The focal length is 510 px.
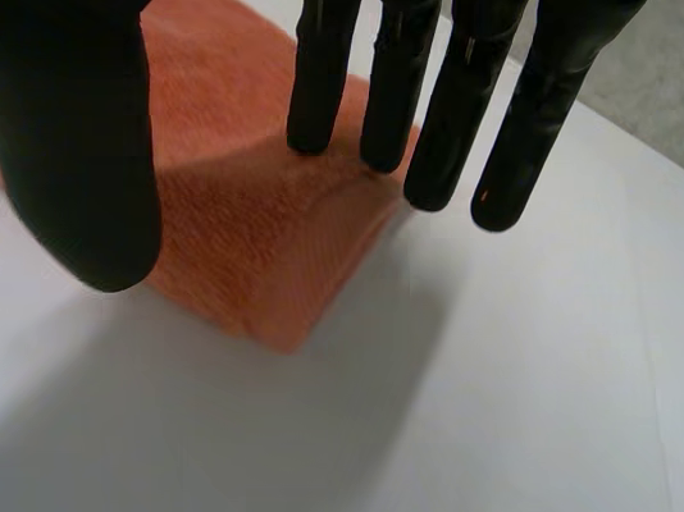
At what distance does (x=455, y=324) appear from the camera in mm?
204

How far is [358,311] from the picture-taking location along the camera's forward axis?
0.601 feet

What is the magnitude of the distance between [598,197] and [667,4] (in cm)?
28.7

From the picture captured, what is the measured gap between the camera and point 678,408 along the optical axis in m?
0.243

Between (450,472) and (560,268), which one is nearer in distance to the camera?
(450,472)

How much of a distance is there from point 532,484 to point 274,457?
3.63 inches

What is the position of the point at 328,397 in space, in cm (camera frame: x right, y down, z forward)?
(-0.4, 4.3, 15.5)

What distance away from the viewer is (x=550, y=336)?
228 mm

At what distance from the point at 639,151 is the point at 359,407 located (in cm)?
50.8

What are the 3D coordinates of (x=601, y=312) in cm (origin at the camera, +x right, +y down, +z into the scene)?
(13.1, 2.9, 25.9)

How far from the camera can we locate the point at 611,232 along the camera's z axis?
33.8 centimetres

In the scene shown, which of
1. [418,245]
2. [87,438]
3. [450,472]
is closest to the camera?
[87,438]

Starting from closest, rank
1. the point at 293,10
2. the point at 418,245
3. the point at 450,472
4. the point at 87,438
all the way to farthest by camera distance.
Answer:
the point at 87,438 < the point at 450,472 < the point at 418,245 < the point at 293,10

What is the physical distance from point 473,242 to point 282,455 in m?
0.150

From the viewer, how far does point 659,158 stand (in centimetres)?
55.3

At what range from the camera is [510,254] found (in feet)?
0.844

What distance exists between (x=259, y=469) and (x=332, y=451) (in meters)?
0.023

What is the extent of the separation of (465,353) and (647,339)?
0.429ft

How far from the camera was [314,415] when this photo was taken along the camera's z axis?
14.9 centimetres

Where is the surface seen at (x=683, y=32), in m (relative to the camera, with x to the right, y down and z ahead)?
(0.346, -0.227, 0.520)

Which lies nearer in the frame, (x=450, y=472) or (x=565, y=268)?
(x=450, y=472)

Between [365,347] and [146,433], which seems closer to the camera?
[146,433]

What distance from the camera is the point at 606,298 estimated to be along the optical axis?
10.65 inches
